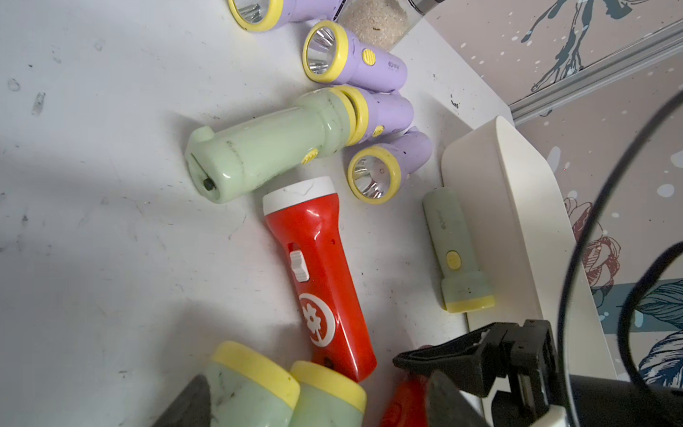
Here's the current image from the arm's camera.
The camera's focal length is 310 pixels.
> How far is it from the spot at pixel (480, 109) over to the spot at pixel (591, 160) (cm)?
31.5 cm
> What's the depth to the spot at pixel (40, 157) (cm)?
12.9 cm
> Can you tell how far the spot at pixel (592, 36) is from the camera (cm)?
68.0 cm
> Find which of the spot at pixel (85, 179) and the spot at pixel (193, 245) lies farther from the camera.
The spot at pixel (193, 245)
